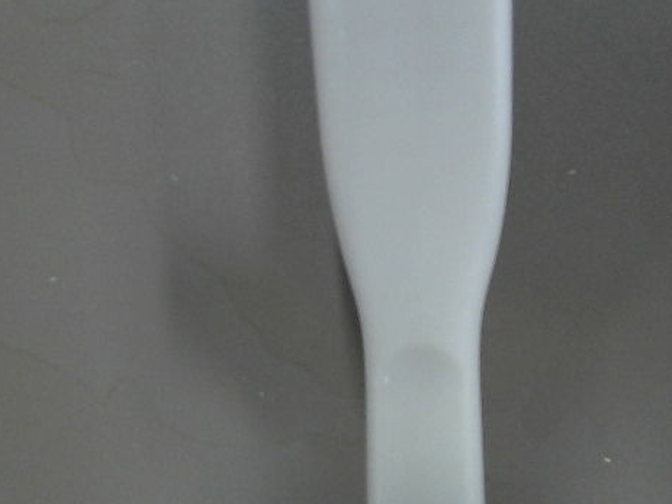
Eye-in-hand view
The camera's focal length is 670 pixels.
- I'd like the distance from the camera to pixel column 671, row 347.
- Roughly 189 millimeters.
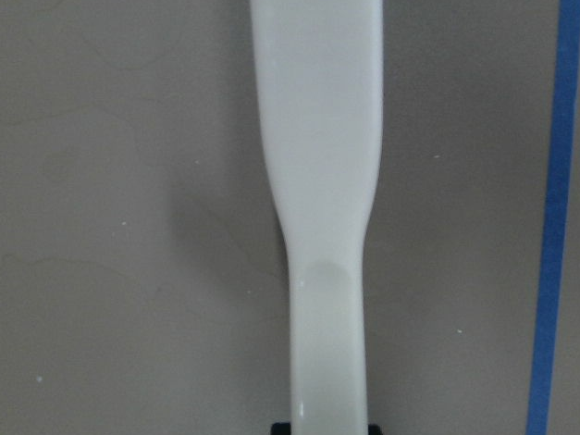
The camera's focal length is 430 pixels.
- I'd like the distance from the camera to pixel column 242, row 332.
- Roughly 217 millimeters.
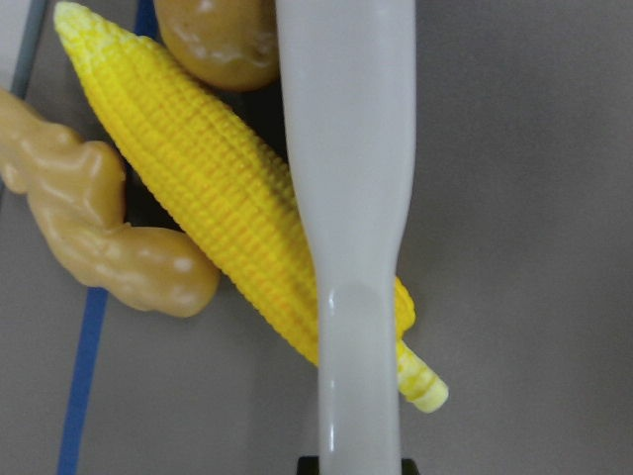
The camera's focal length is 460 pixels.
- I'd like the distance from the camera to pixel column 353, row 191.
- Roughly 129 millimeters.
